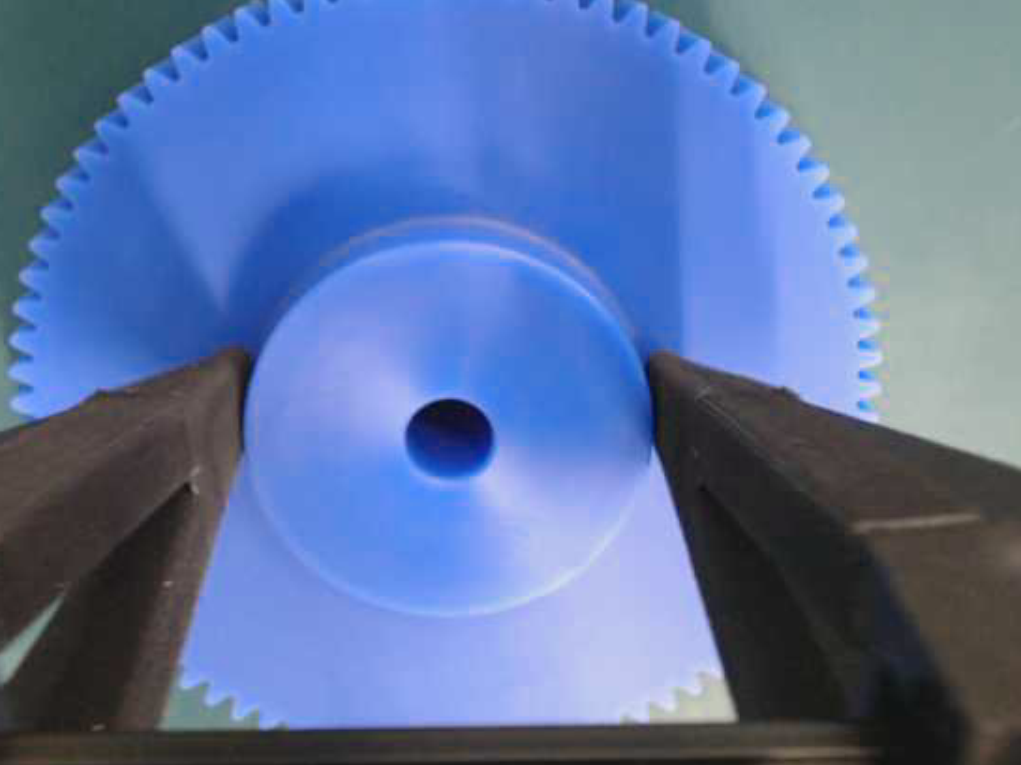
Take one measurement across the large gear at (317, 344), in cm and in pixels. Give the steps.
Real size ≈ 12.3 cm
Endpoints: (15, 349), (875, 337)
Size in pixels = sqrt((875 - 15)^2 + (349 - 337)^2) = 860 px
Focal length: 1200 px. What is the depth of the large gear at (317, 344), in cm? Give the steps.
Distance = focal length * real size / size in pixels = 1200 * 12.3 / 860 = 17.2 cm
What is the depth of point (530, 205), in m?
0.163
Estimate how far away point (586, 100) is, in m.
0.159
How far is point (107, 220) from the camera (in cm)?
16.3
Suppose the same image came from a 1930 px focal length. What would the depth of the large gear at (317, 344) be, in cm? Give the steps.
Distance = focal length * real size / size in pixels = 1930 * 12.3 / 860 = 27.6 cm
